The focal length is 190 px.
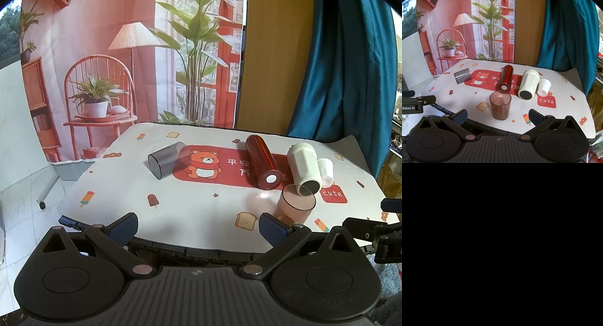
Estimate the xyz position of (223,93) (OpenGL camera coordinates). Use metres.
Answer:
(0.119, 0.368, -0.842)

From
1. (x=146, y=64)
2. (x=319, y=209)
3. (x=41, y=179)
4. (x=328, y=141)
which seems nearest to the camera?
(x=319, y=209)

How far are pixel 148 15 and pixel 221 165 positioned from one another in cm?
71.8

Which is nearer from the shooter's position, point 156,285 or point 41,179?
point 156,285

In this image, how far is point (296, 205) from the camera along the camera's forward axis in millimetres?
297

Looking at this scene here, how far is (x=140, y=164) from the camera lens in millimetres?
512

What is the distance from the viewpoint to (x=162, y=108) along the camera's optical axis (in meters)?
0.88

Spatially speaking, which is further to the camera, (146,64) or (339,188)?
(146,64)

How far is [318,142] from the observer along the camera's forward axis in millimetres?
678

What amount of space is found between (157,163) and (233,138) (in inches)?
13.14

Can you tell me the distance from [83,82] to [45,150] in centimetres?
56.8

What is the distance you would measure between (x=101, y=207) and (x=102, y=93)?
0.68 m

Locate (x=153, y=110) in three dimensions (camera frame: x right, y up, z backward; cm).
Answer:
(-22.1, 29.8, -88.6)

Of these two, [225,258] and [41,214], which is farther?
[41,214]

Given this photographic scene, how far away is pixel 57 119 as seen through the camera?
835 millimetres

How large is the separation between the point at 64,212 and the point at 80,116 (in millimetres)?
720

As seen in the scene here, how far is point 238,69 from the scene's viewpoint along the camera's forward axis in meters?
0.77

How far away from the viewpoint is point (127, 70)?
74.3 cm

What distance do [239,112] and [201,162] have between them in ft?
1.60

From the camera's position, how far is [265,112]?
777mm

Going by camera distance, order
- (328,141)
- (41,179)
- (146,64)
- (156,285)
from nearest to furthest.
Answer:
1. (156,285)
2. (328,141)
3. (146,64)
4. (41,179)

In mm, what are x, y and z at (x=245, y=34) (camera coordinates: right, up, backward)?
(207, 603, -654)

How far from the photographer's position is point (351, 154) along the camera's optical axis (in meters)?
0.59
